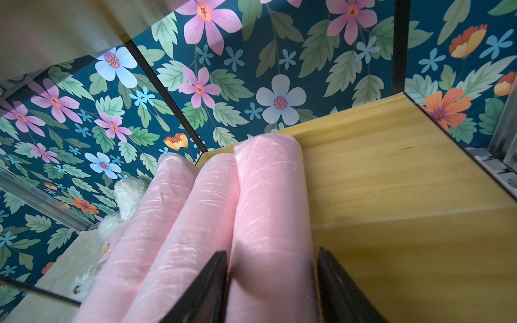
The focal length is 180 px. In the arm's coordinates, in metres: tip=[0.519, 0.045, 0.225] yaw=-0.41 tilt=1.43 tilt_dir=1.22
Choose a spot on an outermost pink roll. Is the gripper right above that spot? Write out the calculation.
Outermost pink roll: pixel (268, 195)
Going straight down, the gripper lands at: (276, 261)
Error right in the picture ≈ 0.000 m
Error up in the picture ≈ 0.032 m
Picture right, in the arm's axes = (cos(yaw), sin(yaw)) = (cos(-0.41), sin(-0.41)) = (0.917, -0.399)
Picture up, in the arm's axes = (-sin(yaw), cos(yaw)) = (0.399, 0.917)
Move = error right · picture right + error up · picture up = 0.000 · (0.917, -0.399) + 0.032 · (0.399, 0.917) = (0.013, 0.029) m
Goal = tip + move = (0.519, 0.045) + (0.013, 0.029) = (0.532, 0.074) m
Distance to move = √(0.013² + 0.029²) = 0.032 m
Lined up (within 0.02 m)? 0.032 ≥ 0.02, so no
